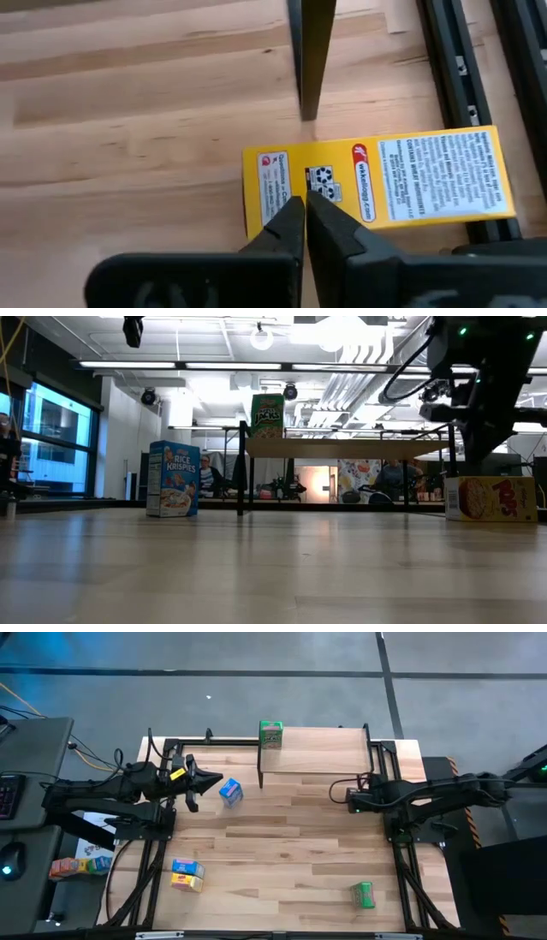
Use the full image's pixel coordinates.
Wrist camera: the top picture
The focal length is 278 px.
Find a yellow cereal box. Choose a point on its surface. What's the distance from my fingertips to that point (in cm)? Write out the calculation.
Where the fingertips would meet: pixel (306, 202), depth ≈ 10.9 cm
Yellow cereal box: pixel (385, 175), depth ≈ 13.9 cm
Forward = object depth - fingertip depth = 13.9 - 10.9 = 3.0 cm
Right of the fingertips ≈ 4.3 cm
Down from the fingertips ≈ -0.8 cm
Distance = √(forward² + right² + down²) = √(3.0² + 4.3² + (-0.8)²) = 5.3 cm
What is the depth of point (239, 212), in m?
0.197
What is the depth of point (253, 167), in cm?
14.1
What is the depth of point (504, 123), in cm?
18.1
